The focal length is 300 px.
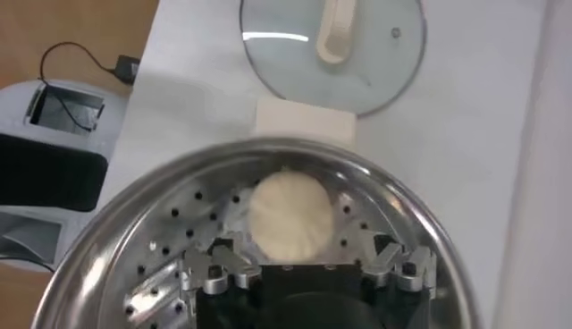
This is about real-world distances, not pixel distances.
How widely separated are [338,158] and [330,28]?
0.843ft

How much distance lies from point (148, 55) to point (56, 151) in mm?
544

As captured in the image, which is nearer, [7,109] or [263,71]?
[263,71]

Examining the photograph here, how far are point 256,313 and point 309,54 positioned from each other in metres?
0.383

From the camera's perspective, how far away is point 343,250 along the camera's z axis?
0.881 ft

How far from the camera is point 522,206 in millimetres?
452

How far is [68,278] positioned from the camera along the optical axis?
0.226 metres

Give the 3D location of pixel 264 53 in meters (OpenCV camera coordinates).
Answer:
(-0.034, -0.170, 0.427)

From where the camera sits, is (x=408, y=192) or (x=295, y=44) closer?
(x=408, y=192)

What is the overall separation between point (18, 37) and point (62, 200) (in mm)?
762

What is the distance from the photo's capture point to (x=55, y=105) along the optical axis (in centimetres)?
91.3

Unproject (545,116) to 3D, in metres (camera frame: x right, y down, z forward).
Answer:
(0.399, -0.083, 0.452)

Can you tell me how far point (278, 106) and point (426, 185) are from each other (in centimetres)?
31.5

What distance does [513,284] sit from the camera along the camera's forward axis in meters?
0.433

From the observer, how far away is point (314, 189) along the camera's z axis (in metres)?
0.243

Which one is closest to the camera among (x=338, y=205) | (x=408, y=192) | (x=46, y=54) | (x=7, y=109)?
(x=408, y=192)

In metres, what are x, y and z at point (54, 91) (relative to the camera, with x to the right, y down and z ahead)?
(-0.715, -0.240, 0.892)

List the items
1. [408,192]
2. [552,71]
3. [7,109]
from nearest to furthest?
[408,192] → [552,71] → [7,109]

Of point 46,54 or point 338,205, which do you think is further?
point 46,54

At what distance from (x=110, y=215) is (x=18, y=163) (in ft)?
2.137

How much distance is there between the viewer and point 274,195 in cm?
23.4

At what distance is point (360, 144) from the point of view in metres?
0.434

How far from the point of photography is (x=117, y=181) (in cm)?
39.9
